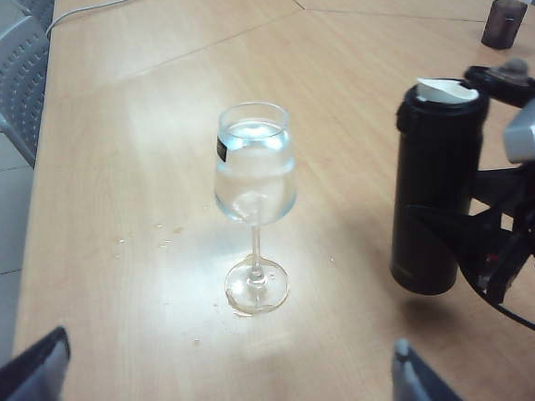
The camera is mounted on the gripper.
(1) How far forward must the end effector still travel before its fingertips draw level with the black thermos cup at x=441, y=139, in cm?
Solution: 24.1 cm ahead.
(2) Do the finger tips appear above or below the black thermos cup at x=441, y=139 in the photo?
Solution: The finger tips appear below the black thermos cup at x=441, y=139 in the photo.
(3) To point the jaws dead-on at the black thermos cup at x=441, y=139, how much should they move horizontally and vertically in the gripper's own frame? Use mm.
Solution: Shift 142 mm to the right and 53 mm down.
